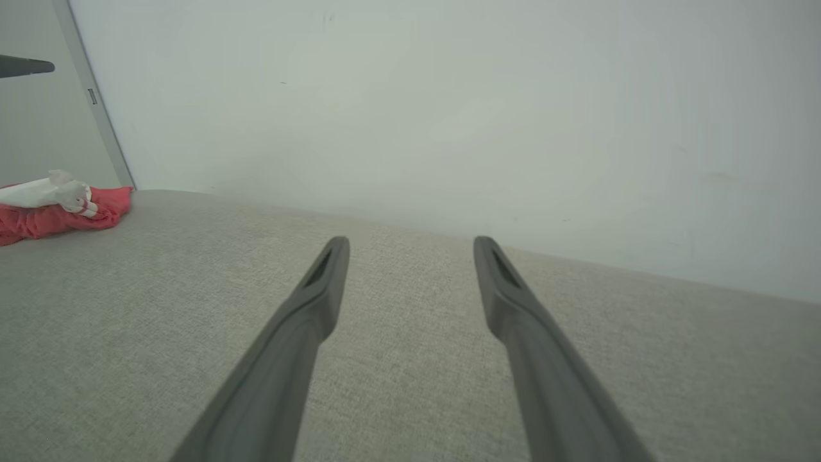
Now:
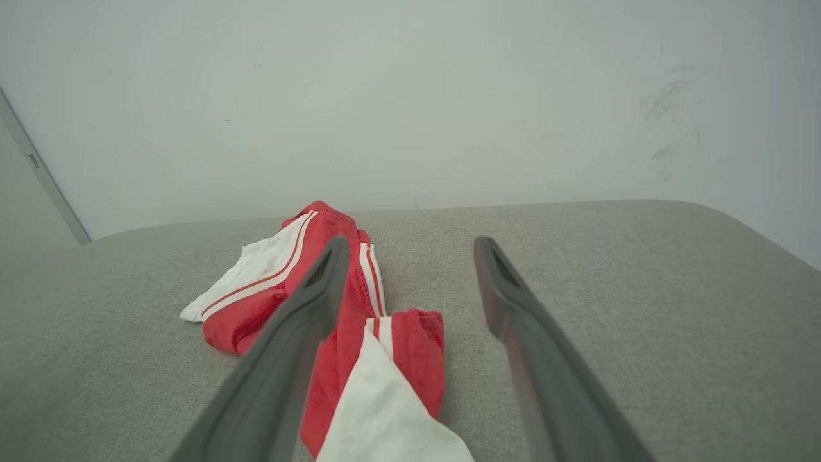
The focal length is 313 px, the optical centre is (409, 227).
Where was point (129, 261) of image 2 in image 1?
[118, 235]
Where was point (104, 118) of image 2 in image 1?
[162, 61]
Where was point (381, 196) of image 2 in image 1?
[448, 210]
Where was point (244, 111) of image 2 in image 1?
[305, 75]
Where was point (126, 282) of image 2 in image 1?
[91, 266]
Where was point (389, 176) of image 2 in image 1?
[464, 187]
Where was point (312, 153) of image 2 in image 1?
[373, 139]
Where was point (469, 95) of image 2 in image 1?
[608, 96]
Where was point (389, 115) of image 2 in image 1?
[483, 106]
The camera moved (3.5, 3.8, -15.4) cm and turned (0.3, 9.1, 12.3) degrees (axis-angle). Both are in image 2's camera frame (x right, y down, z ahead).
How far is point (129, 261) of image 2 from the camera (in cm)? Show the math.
Same point in image 1: (118, 235)
Lens distortion: too large to triangulate
Estimated depth ≈ 44.6 cm
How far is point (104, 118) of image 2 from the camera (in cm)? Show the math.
Same point in image 1: (162, 61)
Lens distortion: too large to triangulate
Estimated depth ≈ 69.4 cm
